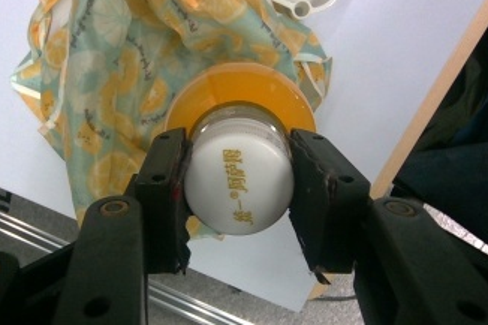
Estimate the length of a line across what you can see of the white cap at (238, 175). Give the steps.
Physical size ≈ 3.4 cm
Edge pixels: (238, 119), (238, 234)
Apparent size = 234 - 119 = 115 px
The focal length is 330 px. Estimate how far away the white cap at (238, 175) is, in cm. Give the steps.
Distance = focal length × physical size / apparent size = 330 × 3.4 / 115 = 9.8 cm
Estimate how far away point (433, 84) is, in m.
0.311
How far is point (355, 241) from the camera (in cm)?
7.8
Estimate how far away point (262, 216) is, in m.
0.095
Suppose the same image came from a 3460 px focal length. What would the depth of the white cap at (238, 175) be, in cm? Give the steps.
Distance = focal length × physical size / apparent size = 3460 × 3.4 / 115 = 102.3 cm
